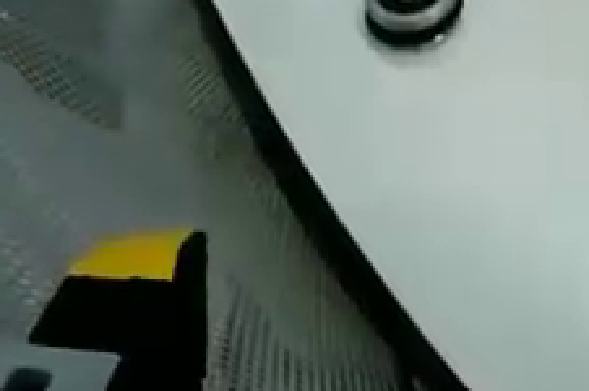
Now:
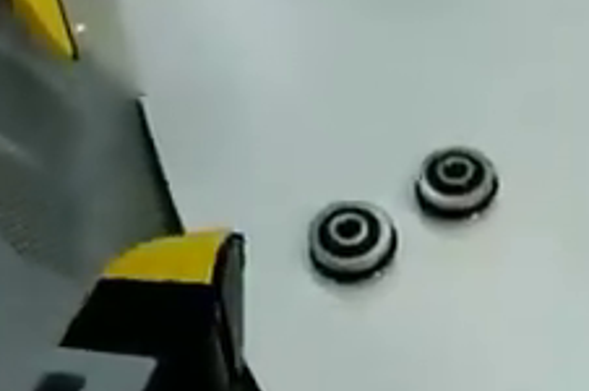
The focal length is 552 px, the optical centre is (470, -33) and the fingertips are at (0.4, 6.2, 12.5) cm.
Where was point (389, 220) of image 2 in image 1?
out of view
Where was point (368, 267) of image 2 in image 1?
[431, 25]
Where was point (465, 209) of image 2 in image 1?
out of view
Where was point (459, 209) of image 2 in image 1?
out of view
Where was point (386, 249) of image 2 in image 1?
[450, 5]
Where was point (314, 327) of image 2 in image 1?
[371, 98]
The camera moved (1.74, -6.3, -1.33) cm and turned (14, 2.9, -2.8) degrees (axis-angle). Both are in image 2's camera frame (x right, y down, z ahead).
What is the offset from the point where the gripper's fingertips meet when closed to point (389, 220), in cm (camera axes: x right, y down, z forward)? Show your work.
In image 1: out of view, so can't triangulate
Depth ~ 25.6 cm
Right of the camera ~ -4.1 cm
Down from the camera ~ 12.8 cm
From the fingertips = (right, down, depth) - fingertips = (-4.1, 12.8, 25.6) - (0.4, 6.2, 12.5) = (-4.5, 6.6, 13.1) cm
Between the fingers? no
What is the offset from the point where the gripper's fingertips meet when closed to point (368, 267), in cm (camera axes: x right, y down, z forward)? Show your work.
In image 1: (431, 25)
Lens distortion: too large to triangulate
Depth ~ 23.2 cm
Right of the camera ~ -4.8 cm
Down from the camera ~ 14.3 cm
From the fingertips = (right, down, depth) - fingertips = (-4.8, 14.3, 23.2) - (0.4, 6.2, 12.5) = (-5.2, 8.1, 10.7) cm
Between the fingers? no
